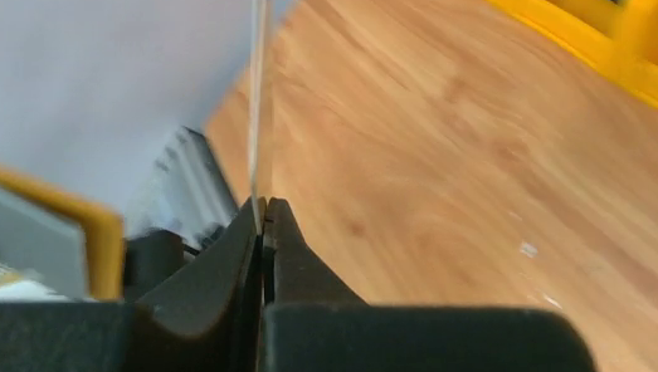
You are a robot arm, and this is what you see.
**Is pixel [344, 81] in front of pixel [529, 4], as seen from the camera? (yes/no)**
No.

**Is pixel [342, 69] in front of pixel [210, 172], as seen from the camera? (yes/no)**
Yes.

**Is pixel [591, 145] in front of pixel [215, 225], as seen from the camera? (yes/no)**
Yes.

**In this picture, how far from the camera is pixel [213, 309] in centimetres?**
7 cm.

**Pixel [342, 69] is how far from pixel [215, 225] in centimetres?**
26 cm.

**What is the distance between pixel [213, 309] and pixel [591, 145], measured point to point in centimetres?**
41 cm.

